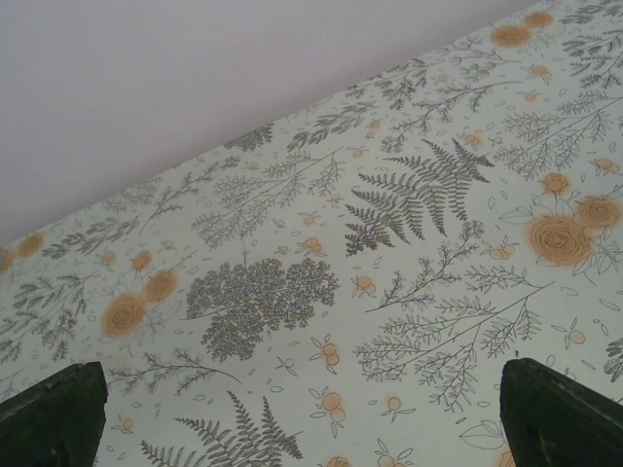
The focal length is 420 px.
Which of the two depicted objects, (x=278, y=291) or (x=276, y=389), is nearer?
(x=276, y=389)

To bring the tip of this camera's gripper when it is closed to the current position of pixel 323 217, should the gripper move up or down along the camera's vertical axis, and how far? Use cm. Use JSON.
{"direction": "up", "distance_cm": 4.9}

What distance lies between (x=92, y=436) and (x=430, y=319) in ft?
0.87

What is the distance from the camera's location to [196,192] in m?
0.43

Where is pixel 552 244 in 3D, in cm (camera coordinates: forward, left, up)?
(32.9, -18.4, -0.9)

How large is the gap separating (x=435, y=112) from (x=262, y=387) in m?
0.31

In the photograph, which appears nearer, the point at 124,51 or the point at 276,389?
the point at 276,389

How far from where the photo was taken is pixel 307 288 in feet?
1.14

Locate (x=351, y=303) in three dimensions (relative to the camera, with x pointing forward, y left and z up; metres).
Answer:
(0.332, -0.031, -0.054)

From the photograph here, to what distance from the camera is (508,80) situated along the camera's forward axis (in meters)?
0.43

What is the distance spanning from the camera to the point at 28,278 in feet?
1.33

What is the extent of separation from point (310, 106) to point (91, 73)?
0.22 meters

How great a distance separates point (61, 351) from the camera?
35.3cm

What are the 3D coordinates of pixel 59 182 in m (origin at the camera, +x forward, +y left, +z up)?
(0.429, 0.265, 0.054)

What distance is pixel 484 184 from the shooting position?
1.217ft

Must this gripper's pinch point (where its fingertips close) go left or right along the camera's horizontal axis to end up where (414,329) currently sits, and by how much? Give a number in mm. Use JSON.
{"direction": "right", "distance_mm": 78}

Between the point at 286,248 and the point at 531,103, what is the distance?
0.27 metres

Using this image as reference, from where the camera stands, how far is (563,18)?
1.541 ft

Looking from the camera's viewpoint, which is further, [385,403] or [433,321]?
[433,321]

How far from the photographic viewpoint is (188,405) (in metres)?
0.31

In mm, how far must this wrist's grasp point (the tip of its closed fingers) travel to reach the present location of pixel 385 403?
216

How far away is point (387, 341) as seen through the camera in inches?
12.23

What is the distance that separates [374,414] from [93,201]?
372 millimetres

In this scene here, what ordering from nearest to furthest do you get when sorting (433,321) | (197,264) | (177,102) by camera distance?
(433,321) → (197,264) → (177,102)

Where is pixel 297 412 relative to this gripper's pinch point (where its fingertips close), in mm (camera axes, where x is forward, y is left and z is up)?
(199, 8, -91)

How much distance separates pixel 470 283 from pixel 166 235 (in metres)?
0.28

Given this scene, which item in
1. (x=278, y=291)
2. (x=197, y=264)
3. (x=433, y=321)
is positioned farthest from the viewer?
(x=197, y=264)
